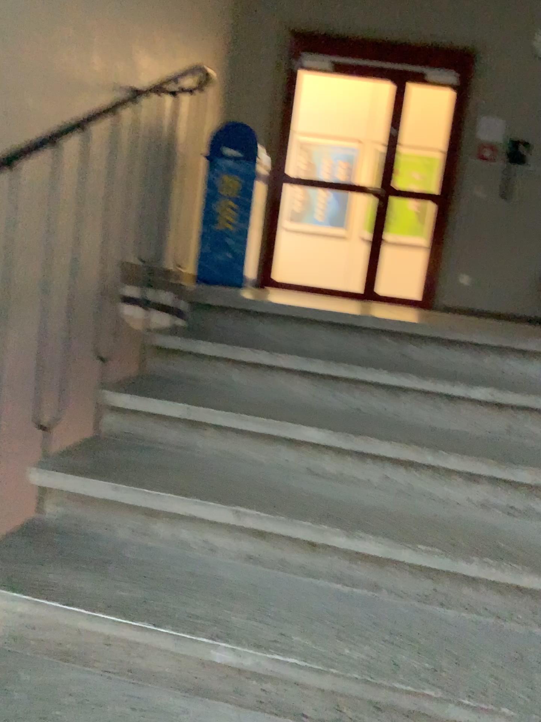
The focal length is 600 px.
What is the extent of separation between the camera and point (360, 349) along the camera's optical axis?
223 cm

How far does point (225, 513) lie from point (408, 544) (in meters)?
0.46

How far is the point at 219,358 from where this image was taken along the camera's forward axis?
2164 millimetres

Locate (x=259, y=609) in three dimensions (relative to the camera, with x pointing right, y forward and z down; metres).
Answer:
(-0.02, 1.36, 0.58)

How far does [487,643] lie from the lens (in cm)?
133

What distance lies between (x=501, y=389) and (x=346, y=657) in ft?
3.98

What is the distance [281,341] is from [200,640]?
1.26 m

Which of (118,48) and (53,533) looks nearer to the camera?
(53,533)

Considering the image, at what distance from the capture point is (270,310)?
2.47 metres

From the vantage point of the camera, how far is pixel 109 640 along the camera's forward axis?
1.30 meters

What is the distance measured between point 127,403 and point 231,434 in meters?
0.36

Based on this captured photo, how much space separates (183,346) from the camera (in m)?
2.17

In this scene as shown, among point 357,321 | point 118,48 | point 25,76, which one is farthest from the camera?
point 118,48

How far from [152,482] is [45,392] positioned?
87cm

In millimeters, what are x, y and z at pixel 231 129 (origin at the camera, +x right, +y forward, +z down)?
(-262, 4105, -1524)

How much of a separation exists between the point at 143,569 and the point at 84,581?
143 mm

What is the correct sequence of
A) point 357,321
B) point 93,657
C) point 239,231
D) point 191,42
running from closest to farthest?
point 93,657 → point 357,321 → point 191,42 → point 239,231

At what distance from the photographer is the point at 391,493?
172cm

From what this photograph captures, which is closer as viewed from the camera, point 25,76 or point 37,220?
point 25,76

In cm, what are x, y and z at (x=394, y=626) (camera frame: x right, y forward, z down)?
(28, 135, 61)

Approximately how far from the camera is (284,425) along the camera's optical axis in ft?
5.94

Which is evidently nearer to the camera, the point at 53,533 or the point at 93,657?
the point at 93,657

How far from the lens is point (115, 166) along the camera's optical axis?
291 cm
